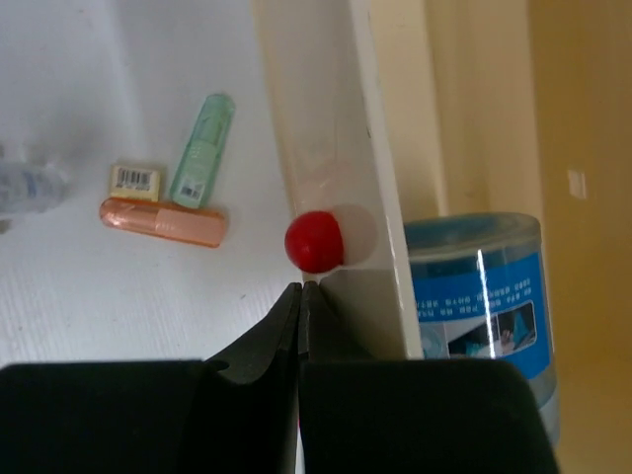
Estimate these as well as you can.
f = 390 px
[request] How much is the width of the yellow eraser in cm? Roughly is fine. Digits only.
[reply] 3
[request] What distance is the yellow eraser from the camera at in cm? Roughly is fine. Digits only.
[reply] 27
